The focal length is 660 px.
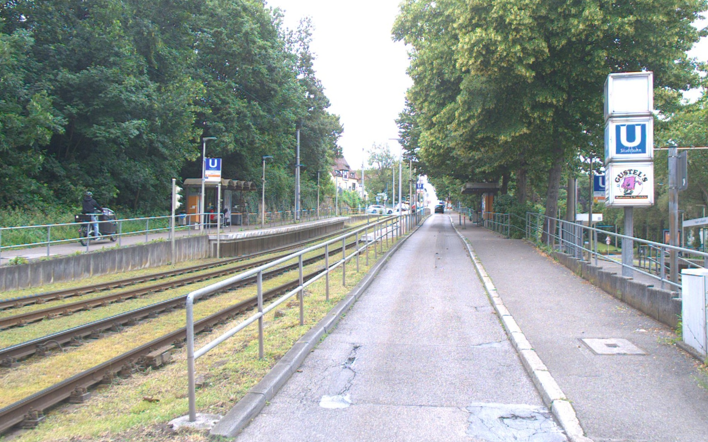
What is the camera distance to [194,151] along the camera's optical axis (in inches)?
1482

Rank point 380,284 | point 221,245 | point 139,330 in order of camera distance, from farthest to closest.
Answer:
1. point 221,245
2. point 380,284
3. point 139,330

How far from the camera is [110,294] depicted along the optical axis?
16919mm

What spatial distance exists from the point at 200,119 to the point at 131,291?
83.3 ft

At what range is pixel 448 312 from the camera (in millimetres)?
10305

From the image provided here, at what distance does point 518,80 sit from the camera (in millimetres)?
19391

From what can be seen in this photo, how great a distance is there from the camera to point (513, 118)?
19.9 metres

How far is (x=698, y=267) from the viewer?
7.15 m

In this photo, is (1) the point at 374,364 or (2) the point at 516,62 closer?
(1) the point at 374,364

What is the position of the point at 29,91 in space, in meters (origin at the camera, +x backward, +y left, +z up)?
(-27.28, 13.40, 5.10)

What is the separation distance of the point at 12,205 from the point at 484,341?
22.6 meters

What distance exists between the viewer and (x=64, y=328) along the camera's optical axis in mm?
11124

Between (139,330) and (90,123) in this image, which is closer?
(139,330)

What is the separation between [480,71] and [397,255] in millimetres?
6122

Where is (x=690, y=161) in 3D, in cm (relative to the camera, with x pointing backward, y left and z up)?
(-922, -469, 78)

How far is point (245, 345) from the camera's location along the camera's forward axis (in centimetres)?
842

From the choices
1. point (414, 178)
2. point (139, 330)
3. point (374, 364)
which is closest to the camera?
point (374, 364)

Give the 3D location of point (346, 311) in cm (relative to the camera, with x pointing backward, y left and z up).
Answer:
(-1010, 12, -131)

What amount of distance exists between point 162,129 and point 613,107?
2454cm

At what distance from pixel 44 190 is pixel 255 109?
666 inches

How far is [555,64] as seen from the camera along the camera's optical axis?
62.2 feet

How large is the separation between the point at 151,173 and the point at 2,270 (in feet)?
51.9

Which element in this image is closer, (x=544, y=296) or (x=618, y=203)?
(x=544, y=296)
